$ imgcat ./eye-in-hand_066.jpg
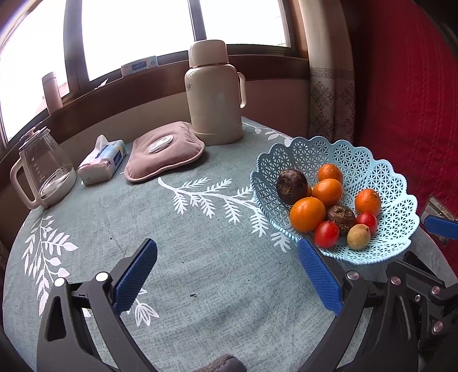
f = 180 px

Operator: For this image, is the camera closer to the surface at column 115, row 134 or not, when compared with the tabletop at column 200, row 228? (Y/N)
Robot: N
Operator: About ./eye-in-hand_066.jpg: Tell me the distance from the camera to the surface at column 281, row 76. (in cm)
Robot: 65.9
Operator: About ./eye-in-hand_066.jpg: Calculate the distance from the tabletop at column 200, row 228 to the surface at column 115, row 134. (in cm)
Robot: 50.5
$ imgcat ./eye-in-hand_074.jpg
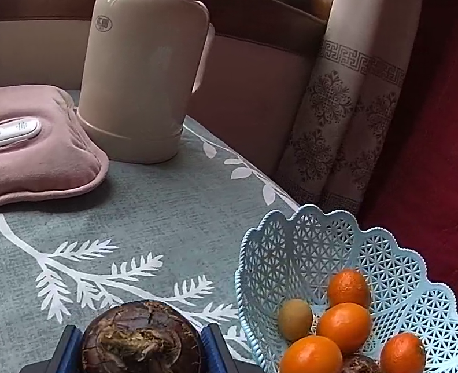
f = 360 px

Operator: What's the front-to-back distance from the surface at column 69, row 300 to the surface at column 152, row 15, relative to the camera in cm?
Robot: 11.0
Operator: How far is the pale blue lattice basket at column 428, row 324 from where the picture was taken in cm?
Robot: 25.8
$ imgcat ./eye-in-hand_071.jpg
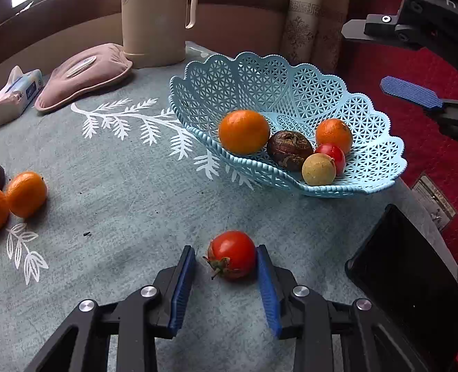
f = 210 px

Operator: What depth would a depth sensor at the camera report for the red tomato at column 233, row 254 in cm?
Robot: 10.7
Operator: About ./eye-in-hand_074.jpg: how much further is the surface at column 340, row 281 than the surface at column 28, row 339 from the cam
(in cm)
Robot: 9.3
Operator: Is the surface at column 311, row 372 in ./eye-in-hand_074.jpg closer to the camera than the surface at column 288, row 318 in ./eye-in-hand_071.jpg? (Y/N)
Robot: N
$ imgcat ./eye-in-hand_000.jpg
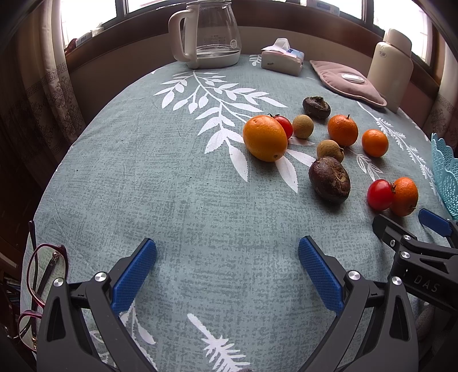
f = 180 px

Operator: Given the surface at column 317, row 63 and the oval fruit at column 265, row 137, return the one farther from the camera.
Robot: surface at column 317, row 63
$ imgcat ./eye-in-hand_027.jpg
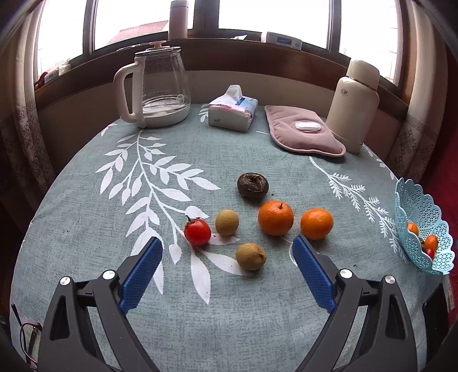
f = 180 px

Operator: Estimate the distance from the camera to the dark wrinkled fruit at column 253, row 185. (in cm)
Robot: 22.0
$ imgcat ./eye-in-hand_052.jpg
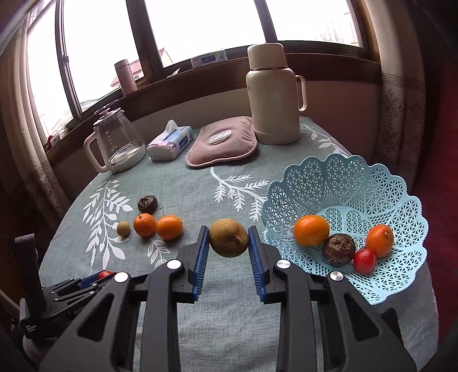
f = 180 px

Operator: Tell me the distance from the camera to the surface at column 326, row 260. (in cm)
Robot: 16.9
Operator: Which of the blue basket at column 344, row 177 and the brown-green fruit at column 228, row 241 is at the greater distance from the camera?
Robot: blue basket
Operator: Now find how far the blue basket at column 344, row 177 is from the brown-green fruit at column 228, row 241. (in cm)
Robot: 22.0
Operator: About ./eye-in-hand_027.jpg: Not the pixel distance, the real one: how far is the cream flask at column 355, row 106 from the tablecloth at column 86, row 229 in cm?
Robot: 55.6
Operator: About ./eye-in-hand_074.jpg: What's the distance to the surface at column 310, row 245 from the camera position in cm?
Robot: 28.6
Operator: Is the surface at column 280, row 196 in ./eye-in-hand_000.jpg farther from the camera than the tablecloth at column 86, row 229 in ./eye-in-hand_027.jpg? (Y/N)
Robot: N
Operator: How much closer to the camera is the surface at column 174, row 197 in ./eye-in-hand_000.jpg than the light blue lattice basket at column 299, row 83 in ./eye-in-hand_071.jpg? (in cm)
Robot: 10.5
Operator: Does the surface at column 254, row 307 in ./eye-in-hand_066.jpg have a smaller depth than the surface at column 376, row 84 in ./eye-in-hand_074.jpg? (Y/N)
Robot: Y
